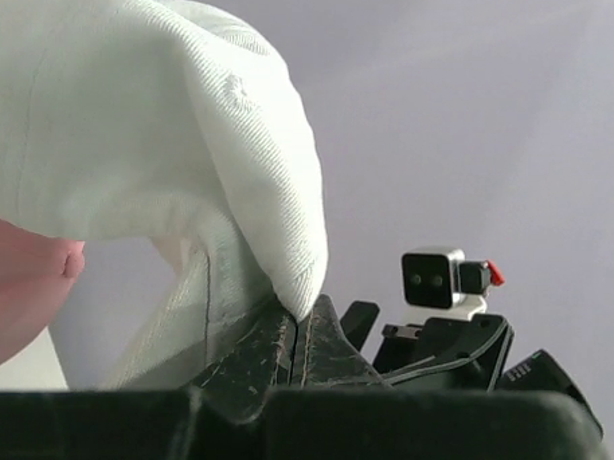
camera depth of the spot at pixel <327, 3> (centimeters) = 64.6
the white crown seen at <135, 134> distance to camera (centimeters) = 14.1
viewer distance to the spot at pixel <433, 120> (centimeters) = 63.4
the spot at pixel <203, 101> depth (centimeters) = 12.6
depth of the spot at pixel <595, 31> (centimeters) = 60.6
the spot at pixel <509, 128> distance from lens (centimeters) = 62.4
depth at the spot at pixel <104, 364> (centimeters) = 69.7
